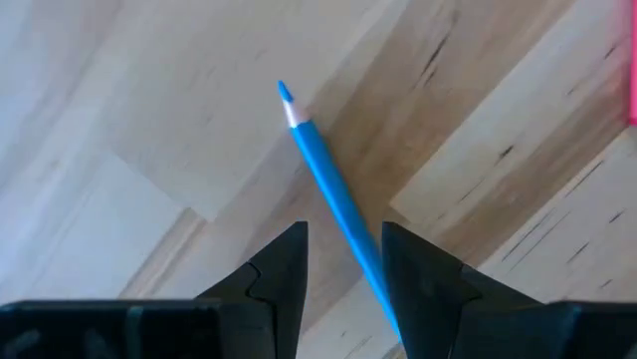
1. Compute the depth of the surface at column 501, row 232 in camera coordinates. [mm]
117 mm
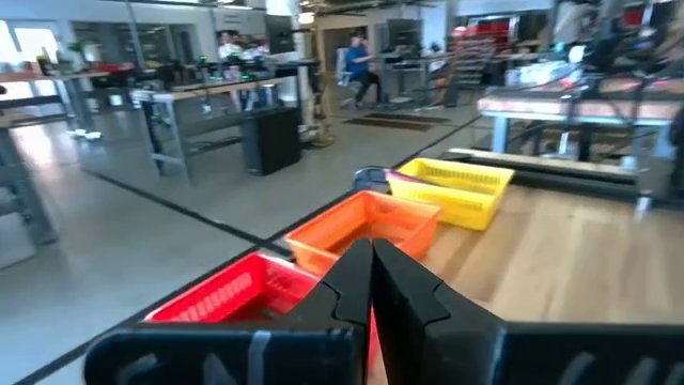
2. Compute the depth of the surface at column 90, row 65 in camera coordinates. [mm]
4201 mm
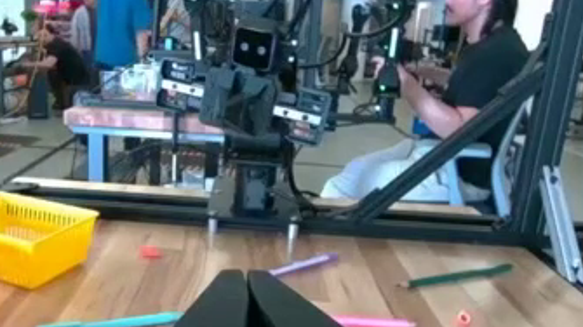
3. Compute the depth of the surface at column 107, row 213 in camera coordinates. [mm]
741 mm
